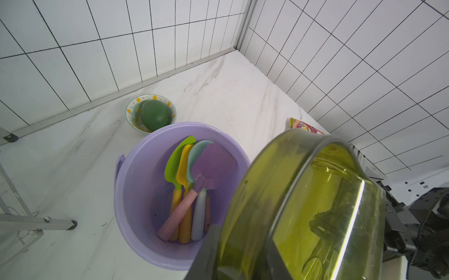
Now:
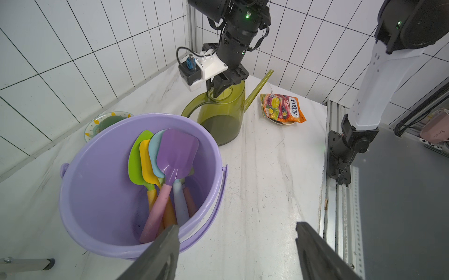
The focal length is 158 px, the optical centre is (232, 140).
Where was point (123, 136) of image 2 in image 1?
[171, 137]
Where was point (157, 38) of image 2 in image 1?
[210, 29]
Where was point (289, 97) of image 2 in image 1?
[317, 131]
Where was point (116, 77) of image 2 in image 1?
[162, 56]
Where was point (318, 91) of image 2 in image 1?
[345, 133]
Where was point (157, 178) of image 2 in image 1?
[186, 181]
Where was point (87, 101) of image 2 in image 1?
[131, 73]
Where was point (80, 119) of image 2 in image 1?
[120, 87]
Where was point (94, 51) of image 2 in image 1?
[153, 29]
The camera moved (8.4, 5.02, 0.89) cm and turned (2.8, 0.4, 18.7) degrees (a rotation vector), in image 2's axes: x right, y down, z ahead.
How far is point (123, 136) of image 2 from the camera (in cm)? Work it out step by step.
Same point in image 1: (171, 137)
Lens distortion: small
With the camera's turn undone = (171, 137) rotated by (-2.8, -0.4, -18.7) degrees = (173, 165)
Parallax in x = 173 - 123 = 50 px
Pixels from centre = 173 - 232 = -59 px
Depth = (focal length * move right - pixels from centre * move ahead) / parallax = (158 * 8.4 - (-59) * 0.89) / 50 = (1327.2 - (-52.51)) / 50 = 1379.71 / 50 = 27.6 cm
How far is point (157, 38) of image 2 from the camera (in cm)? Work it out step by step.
Same point in image 1: (210, 29)
Lens distortion: small, but non-square pixels can throw off triangulation
Estimated depth: about 61.3 cm
